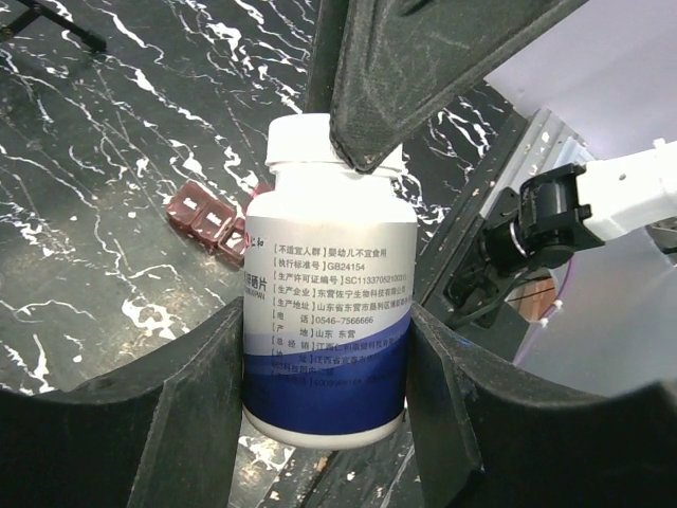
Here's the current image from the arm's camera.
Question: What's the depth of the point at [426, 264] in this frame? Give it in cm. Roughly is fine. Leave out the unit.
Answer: 49

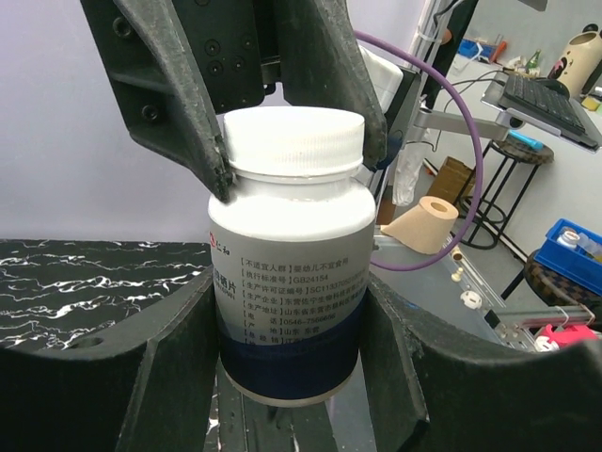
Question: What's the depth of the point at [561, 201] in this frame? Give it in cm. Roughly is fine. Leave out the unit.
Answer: 218

